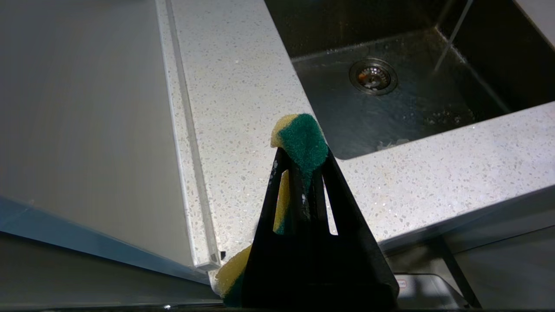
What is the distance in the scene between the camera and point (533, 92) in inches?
21.64

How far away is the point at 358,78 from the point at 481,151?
0.411 m

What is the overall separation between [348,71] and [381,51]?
11.7 centimetres

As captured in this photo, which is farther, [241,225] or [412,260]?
[412,260]

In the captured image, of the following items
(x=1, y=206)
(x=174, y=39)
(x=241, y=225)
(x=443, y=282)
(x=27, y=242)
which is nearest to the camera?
(x=1, y=206)

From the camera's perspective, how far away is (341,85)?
2.291 feet

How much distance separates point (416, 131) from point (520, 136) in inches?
10.95

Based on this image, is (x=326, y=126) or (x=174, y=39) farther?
(x=326, y=126)

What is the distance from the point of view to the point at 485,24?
0.619 m

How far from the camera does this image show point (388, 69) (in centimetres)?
71.8

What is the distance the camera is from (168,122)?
30.1 centimetres

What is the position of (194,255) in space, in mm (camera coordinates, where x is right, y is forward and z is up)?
(-77, 256, -88)

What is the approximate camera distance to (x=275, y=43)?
17.51 inches

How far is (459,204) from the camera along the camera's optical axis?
1.049ft

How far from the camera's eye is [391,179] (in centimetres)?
33.6

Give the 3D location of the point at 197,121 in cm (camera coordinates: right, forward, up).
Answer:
(-10.7, 37.4, 5.2)

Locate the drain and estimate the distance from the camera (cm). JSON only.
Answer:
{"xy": [373, 76], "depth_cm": 70.9}

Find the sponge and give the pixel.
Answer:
(302, 143)

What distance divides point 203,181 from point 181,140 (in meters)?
0.054
